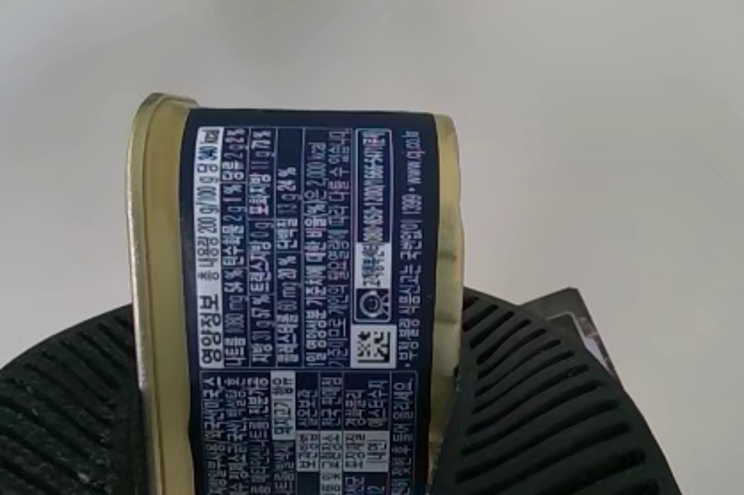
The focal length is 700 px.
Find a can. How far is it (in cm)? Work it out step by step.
Pixel: (312, 394)
Edges: (139, 365), (458, 365)
Apparent size = 458 - 139 = 319 px
Actual size ≈ 4.5 cm
Distance = focal length · actual size / apparent size = 700 · 4.5 / 319 = 9.9 cm
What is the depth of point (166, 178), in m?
0.096
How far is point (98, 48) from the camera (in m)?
0.434
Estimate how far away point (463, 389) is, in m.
0.096
